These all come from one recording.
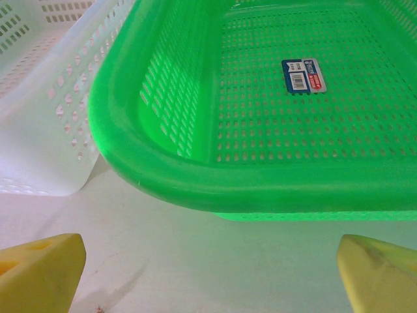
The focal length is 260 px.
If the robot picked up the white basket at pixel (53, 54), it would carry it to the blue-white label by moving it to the right in the frame.
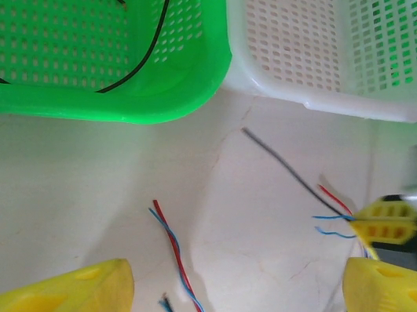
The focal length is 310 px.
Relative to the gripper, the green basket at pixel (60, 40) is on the left.
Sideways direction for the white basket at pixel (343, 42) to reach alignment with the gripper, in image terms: left.
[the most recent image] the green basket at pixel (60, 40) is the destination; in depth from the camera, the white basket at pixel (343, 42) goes closer
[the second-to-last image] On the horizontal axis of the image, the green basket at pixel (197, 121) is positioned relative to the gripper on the left.
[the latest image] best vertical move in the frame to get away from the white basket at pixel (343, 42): down
